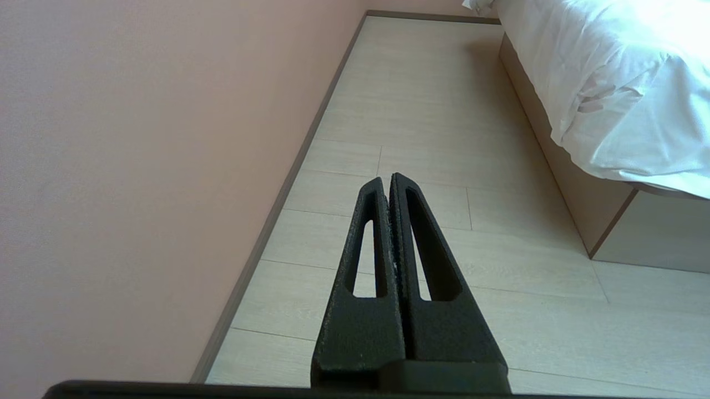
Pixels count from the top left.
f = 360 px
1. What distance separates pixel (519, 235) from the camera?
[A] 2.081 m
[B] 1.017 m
[B] 1.017 m
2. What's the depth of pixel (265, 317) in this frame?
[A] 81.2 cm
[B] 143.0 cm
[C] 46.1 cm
[A] 81.2 cm
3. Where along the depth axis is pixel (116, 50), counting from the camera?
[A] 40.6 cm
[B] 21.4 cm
[A] 40.6 cm
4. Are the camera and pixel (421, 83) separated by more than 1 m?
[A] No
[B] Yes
[B] Yes
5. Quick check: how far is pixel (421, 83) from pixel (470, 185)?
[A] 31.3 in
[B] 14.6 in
[A] 31.3 in
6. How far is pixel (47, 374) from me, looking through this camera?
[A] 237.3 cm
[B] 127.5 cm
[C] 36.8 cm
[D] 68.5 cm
[C] 36.8 cm
